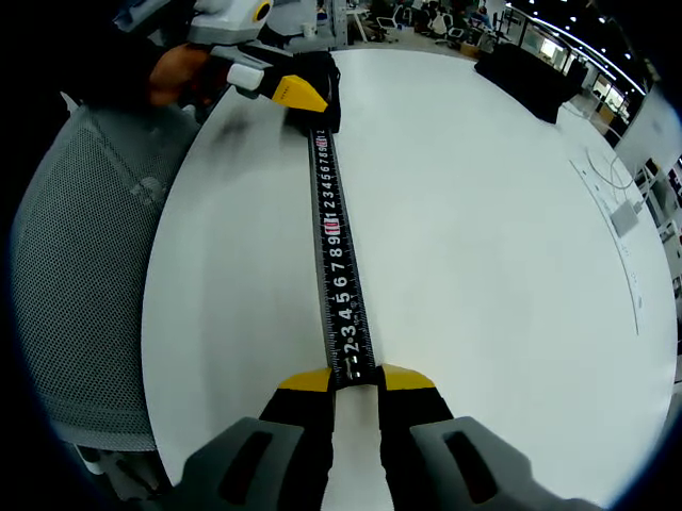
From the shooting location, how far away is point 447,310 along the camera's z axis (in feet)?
0.447

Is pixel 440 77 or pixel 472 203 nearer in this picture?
pixel 472 203

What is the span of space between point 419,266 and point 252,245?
12.3 centimetres

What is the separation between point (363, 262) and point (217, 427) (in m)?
0.161

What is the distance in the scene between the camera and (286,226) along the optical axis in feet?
0.545

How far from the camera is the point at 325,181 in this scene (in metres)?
0.166

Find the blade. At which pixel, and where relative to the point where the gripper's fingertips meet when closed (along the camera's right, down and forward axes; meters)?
(336, 235), offset (-0.013, -0.079, 0.022)

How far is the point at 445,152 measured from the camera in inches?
7.64

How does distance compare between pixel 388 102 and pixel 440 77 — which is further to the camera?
pixel 440 77

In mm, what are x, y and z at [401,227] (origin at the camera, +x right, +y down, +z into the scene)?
(38, -25, 161)

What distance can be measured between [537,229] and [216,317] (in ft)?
0.926

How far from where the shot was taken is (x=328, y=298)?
130mm

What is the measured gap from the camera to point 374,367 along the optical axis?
0.113 meters

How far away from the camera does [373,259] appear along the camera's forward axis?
0.152 meters

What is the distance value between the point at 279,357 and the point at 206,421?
3.31 inches

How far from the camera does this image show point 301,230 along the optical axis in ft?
0.537

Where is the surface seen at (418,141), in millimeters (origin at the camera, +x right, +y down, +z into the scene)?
(71, -124, 201)
